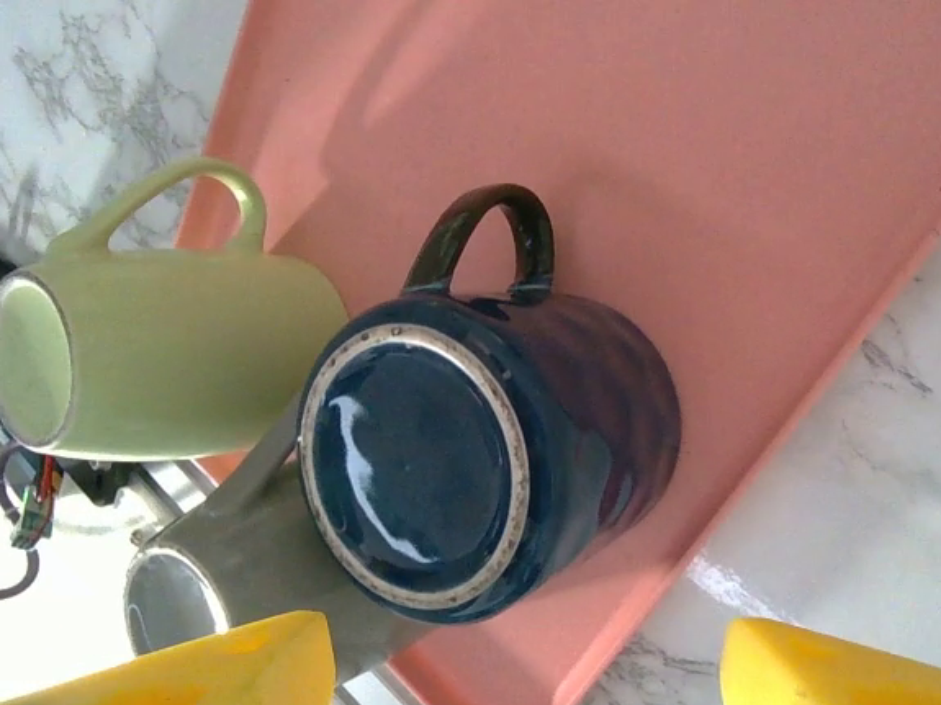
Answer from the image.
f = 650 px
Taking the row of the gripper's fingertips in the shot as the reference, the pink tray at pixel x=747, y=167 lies above it.
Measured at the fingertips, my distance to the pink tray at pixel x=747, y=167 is 6 inches.
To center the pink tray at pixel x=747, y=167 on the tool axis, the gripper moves 3 inches to the right and 2 inches up.
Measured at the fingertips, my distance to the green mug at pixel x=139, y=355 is 7 inches.
